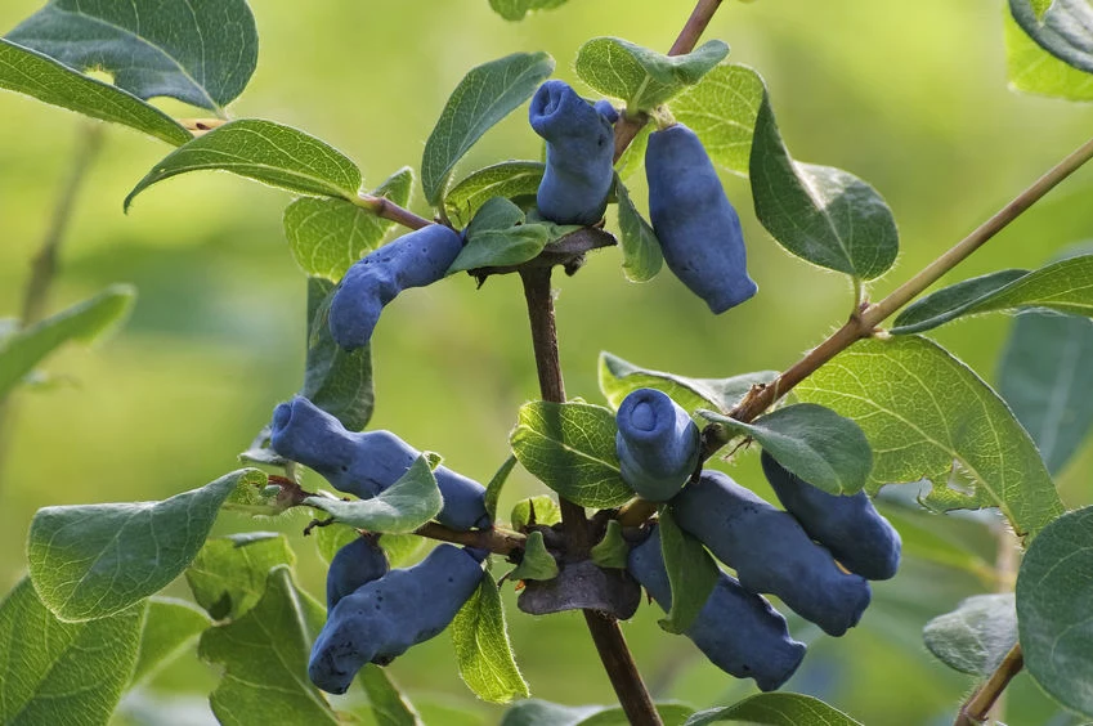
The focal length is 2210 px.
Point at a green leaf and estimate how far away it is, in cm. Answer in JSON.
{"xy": [936, 429], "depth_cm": 23.4}
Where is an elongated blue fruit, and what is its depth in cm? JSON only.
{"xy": [368, 460], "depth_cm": 21.5}
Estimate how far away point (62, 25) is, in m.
0.240
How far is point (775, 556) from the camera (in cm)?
21.4
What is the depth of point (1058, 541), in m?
0.214
